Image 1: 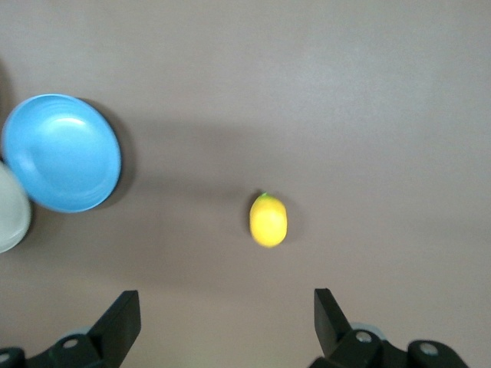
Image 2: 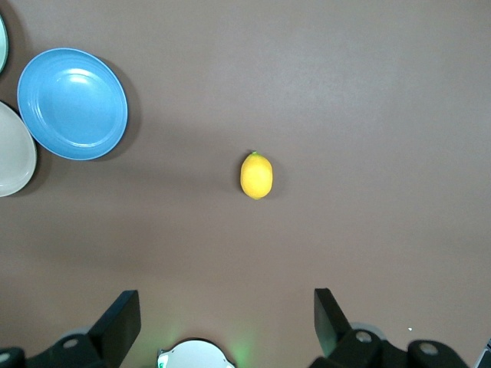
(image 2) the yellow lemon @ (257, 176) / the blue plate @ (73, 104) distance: 37.0 cm
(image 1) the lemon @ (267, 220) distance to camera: 45.0 cm
